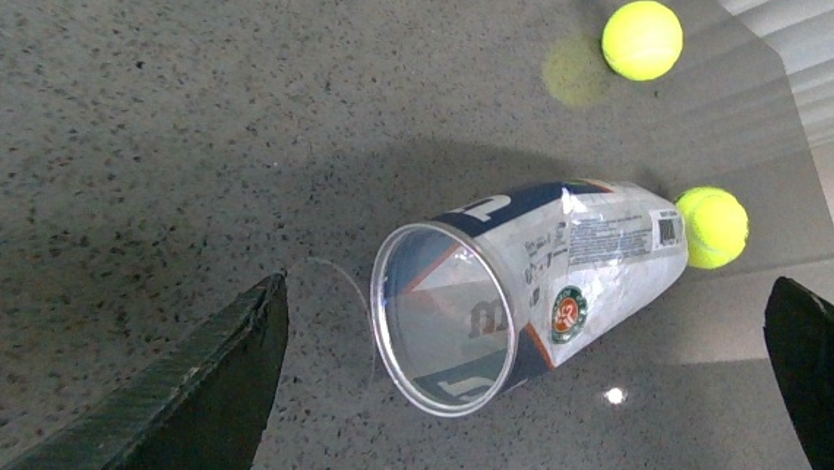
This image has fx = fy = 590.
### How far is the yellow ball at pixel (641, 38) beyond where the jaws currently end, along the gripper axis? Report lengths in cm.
39.9 cm.

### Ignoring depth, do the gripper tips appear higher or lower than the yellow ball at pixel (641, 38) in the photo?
Lower.

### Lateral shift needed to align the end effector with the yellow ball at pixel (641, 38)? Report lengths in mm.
136 mm to the right.

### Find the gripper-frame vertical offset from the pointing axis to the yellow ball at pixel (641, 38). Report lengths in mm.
72 mm down.

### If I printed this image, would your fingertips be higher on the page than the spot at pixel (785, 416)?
Yes.

